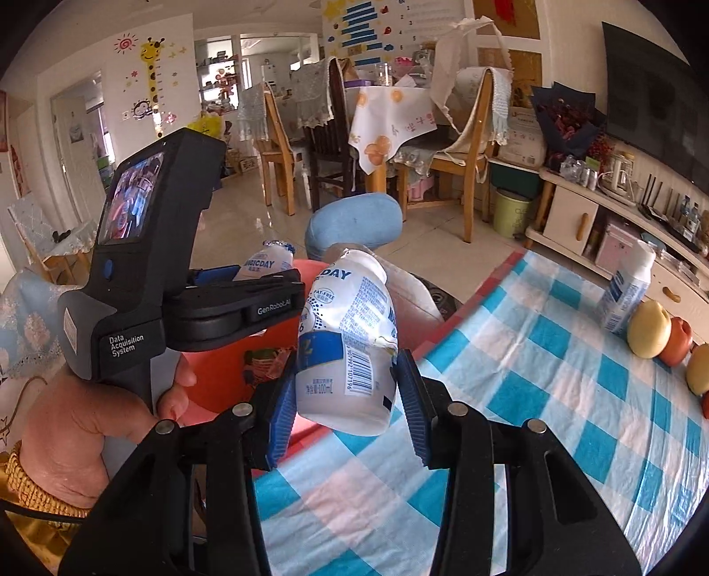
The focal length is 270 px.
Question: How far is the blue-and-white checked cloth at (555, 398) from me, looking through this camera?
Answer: 201 mm

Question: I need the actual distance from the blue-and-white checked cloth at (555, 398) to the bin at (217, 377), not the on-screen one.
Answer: 392 mm

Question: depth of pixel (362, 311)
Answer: 116 mm

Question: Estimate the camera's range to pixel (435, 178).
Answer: 1737 mm

